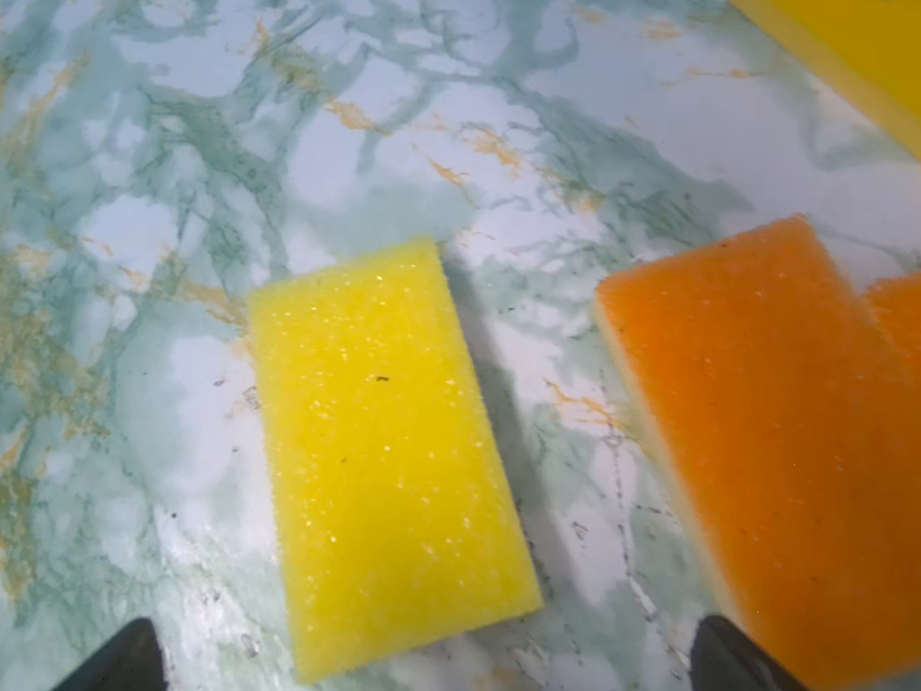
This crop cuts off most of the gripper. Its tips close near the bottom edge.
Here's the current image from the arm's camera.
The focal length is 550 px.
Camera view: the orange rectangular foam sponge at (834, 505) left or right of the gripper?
Right
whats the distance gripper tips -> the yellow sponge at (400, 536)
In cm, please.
Approx. 6.5 centimetres
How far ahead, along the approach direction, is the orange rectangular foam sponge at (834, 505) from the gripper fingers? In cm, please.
Approx. 5.3 centimetres
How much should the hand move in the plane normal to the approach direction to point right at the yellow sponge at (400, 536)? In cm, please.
0.2 centimetres to the left, then 3.2 centimetres down
